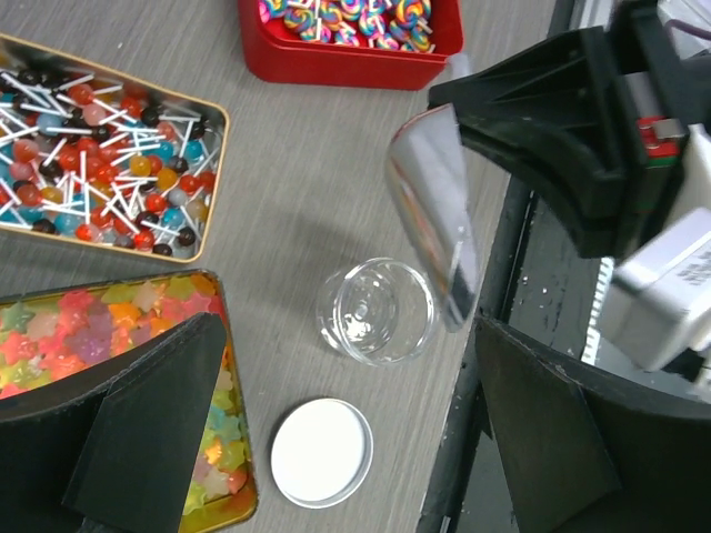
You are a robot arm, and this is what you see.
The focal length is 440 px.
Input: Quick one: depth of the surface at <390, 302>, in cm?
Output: 39.4
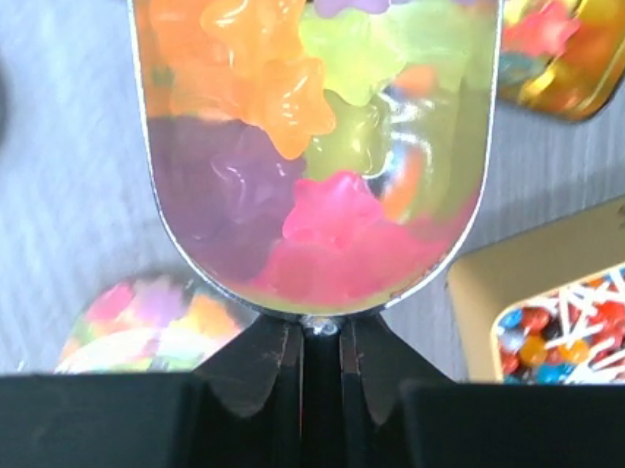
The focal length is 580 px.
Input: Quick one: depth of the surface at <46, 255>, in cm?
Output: 24.1
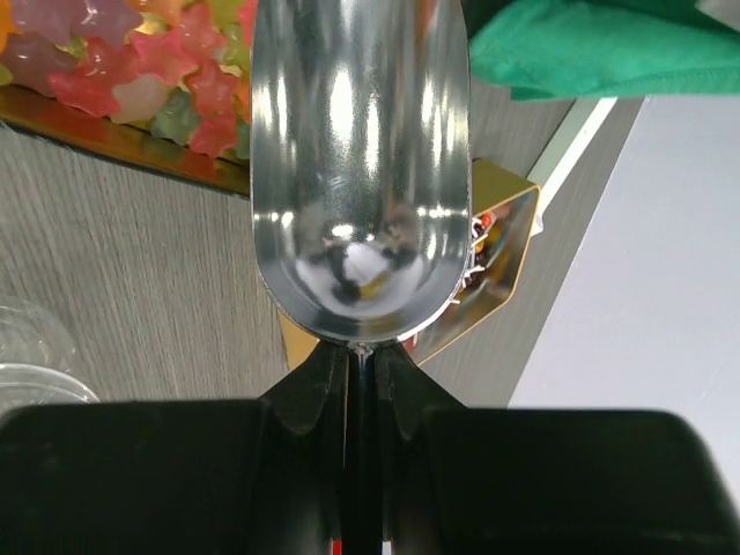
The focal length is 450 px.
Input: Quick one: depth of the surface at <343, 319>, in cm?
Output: 11.3
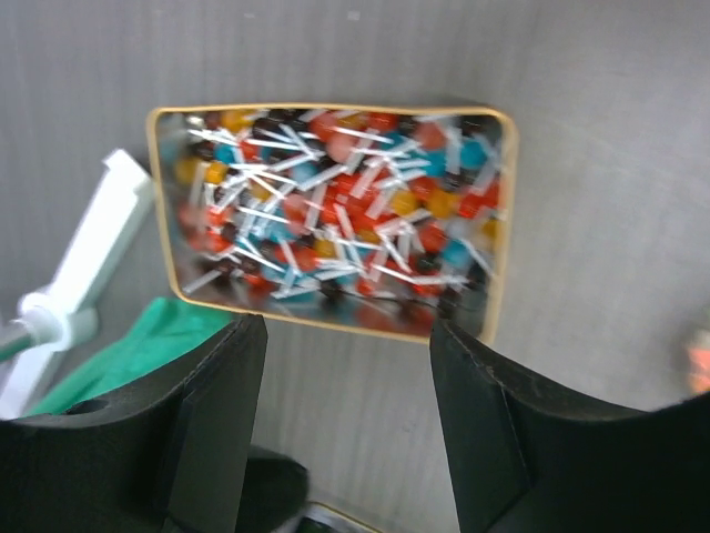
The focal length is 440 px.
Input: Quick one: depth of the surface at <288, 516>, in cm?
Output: 35.6
